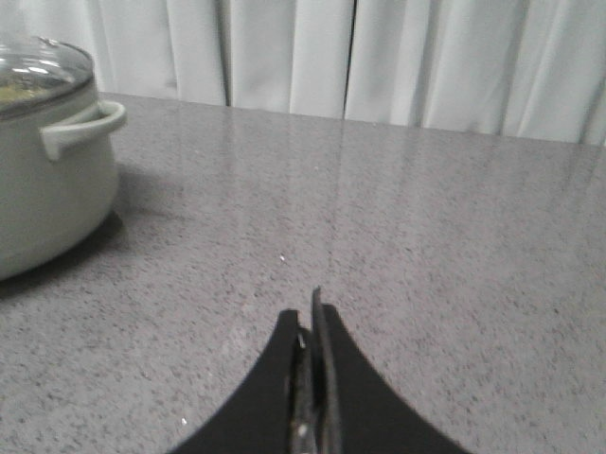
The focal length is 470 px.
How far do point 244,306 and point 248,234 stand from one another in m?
0.104

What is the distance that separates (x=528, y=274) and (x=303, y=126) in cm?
41.4

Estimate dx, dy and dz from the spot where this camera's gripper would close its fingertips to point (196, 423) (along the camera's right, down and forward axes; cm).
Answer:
(-6.3, 8.8, 15.5)

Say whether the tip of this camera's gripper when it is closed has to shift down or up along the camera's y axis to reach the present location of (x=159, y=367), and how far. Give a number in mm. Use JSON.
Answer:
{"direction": "down", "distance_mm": 67}

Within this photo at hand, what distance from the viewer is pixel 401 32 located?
0.687 metres

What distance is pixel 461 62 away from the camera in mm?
680

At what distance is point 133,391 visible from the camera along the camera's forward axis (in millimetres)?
289

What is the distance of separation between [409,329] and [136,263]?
0.759 feet

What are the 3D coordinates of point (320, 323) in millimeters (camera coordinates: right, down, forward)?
(4, 24, 102)

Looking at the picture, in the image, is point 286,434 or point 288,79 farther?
point 288,79

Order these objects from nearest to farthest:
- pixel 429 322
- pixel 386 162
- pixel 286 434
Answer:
pixel 286 434, pixel 429 322, pixel 386 162

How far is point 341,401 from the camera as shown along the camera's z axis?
2.91 inches

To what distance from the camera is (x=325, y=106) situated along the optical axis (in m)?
0.759

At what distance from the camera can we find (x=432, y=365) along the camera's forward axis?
317 millimetres

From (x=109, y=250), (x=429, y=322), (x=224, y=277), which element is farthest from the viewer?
(x=109, y=250)

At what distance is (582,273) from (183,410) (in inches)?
13.89

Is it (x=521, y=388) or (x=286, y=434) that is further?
(x=521, y=388)

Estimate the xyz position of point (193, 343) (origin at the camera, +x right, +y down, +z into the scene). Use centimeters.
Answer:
(-7.4, 8.9, 32.4)

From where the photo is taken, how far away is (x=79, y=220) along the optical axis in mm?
380

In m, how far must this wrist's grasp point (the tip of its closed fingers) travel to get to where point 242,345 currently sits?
0.220

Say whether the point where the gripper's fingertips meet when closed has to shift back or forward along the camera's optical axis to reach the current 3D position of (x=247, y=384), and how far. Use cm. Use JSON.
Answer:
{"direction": "back", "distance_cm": 3.7}

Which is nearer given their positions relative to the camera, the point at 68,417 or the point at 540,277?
the point at 68,417

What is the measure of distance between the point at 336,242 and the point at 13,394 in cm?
27.4

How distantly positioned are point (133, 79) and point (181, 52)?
0.361ft

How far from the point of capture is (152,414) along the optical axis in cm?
27.5

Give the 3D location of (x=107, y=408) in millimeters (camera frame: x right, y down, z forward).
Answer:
(-114, 113, 278)

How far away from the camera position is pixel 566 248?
450 mm
